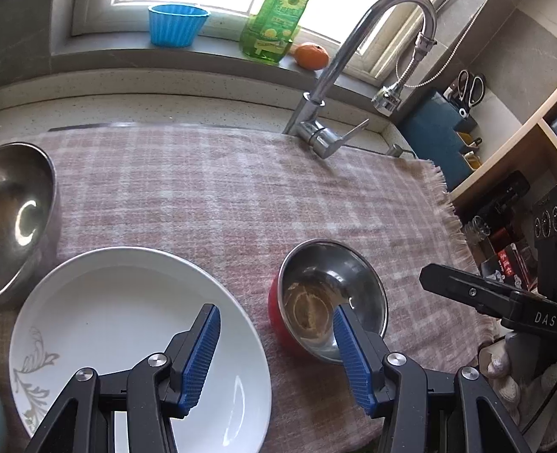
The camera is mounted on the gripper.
Question: What is the direct line distance between the point at 421,333 and the point at 142,411, in meters? Reply in plain English.
Answer: About 0.352 m apart.

Question: Distance, the point at 268,212 to the point at 90,157, in meters? Reply in plain English.
Answer: Somewhere around 0.223 m.

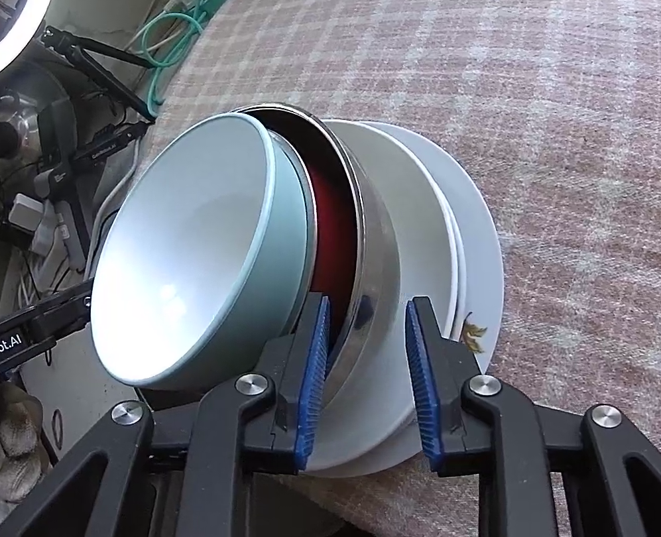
Question: What is the direct line distance between the point at 432,435 and the point at 639,221, in meters? Reply in plain English.
Answer: About 0.162 m apart.

Question: Distance, the point at 45,246 to the point at 57,198, in meters? Reply in plain English.
Answer: Somewhere around 0.150 m.

